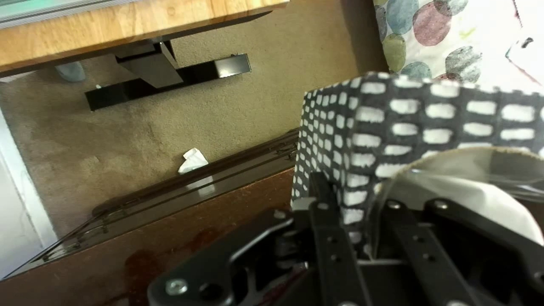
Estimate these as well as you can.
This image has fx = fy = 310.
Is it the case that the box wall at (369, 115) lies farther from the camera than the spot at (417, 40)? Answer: no
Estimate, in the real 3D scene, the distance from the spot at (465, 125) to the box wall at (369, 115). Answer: 3.4 cm
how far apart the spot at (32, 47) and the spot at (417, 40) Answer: 112.1 cm
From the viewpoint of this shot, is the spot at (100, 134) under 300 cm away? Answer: yes
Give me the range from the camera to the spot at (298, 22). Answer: 135.6 cm
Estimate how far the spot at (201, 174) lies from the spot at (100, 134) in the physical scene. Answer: 45.6 cm
